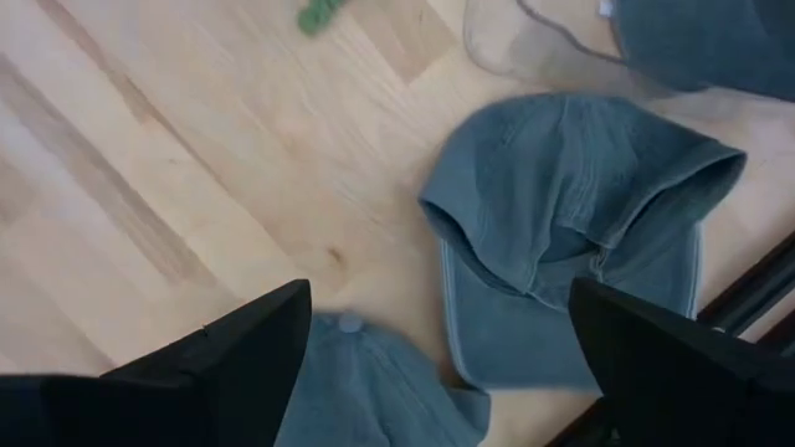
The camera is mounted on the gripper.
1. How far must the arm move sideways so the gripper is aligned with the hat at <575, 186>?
Right: 114 mm.
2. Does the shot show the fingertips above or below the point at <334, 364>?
Above.
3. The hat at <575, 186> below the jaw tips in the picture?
No.
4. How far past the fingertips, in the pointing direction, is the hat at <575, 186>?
Around 178 mm.
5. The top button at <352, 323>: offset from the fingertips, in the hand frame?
Left: 44 mm, down: 109 mm and forward: 146 mm.
